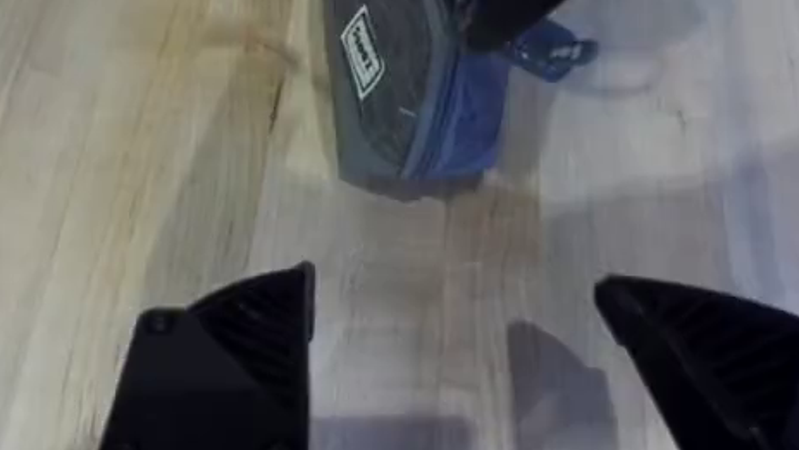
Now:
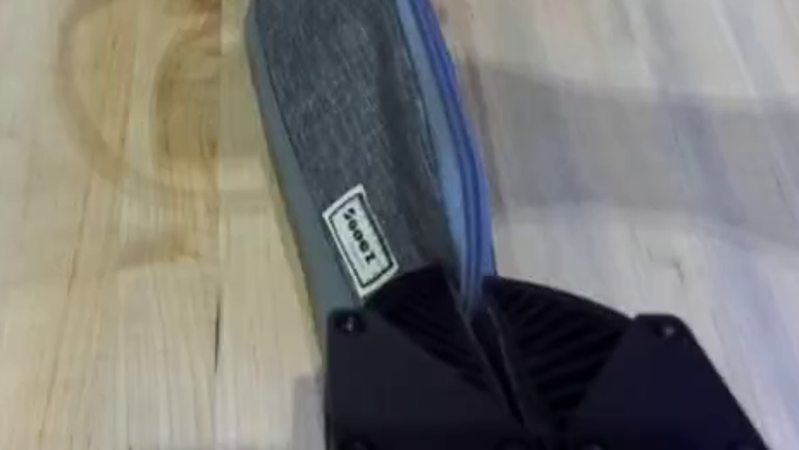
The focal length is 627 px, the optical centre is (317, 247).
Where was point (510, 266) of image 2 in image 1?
[533, 93]
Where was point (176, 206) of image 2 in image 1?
[255, 4]
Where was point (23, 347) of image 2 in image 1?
[118, 93]
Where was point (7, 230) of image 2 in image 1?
[114, 3]
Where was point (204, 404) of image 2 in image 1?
[257, 157]
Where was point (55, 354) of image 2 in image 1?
[143, 102]
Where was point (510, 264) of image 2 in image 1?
[533, 92]
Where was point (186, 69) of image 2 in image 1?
out of view
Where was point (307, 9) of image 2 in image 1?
out of view
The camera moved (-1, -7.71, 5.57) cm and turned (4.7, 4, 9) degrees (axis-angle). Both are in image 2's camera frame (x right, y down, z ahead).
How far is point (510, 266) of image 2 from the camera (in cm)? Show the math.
In image 1: (533, 93)
Lens distortion: small
Corrected for the turn = (533, 93) rotated by (-4.7, -4, -9) degrees = (460, 122)
Disparity in y = 122 - 266 = -144 px
Pixels from centre = 122 - 247 = -125 px
Depth = (focal length * move down - pixels from centre * move ahead) / disparity = (627 * (-7.71) - (-125) * 5.57) / (-144) = (-4834.17 - (-696.25)) / (-144) = -4137.92 / (-144) = 28.7 cm
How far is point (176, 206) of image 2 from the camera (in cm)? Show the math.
In image 1: (255, 4)
Lens distortion: small
Corrected for the turn = (255, 4) rotated by (-4.7, -4, -9) degrees = (180, 75)
Disparity in y = 75 - 206 = -131 px
Pixels from centre = 75 - 247 = -172 px
Depth = (focal length * move down - pixels from centre * move ahead) / disparity = (627 * (-7.71) - (-172) * 5.57) / (-131) = (-4834.17 - (-958.04)) / (-131) = -3876.13 / (-131) = 29.6 cm
